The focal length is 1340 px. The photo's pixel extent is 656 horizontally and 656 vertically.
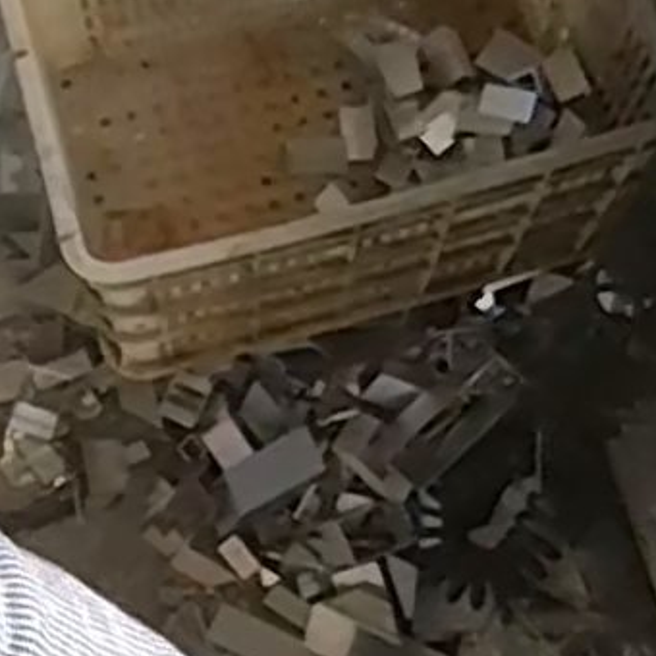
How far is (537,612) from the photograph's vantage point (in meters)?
1.304

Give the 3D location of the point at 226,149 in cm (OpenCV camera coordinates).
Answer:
(-9.4, -16.7, 125.0)

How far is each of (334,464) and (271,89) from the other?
0.363m

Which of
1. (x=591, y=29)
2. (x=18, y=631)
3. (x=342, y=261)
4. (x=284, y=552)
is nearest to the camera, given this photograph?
(x=18, y=631)

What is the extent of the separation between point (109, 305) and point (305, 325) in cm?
22.2

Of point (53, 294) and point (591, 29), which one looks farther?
point (53, 294)

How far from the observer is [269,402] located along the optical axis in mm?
1341

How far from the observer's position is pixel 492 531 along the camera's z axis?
4.098ft

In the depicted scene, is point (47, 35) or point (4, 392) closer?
point (47, 35)

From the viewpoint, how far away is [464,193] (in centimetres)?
101.7

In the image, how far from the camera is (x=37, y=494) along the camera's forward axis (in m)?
1.394

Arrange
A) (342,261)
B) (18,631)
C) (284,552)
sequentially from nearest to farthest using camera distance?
(18,631), (342,261), (284,552)

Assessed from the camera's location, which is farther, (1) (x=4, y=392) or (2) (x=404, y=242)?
(1) (x=4, y=392)

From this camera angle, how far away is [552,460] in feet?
4.410

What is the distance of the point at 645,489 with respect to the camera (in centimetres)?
124.1

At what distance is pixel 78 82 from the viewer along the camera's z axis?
1.279 meters

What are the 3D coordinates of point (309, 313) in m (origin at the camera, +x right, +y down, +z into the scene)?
(-0.016, -0.013, 1.161)

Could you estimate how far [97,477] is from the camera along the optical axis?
4.545 ft

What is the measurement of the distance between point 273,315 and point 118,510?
1.161 feet

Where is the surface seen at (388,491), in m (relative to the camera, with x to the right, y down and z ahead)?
(0.058, 0.155, 1.279)

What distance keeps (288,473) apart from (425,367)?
16.7 cm

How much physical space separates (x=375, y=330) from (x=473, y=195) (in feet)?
0.879

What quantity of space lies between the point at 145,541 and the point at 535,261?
0.483m
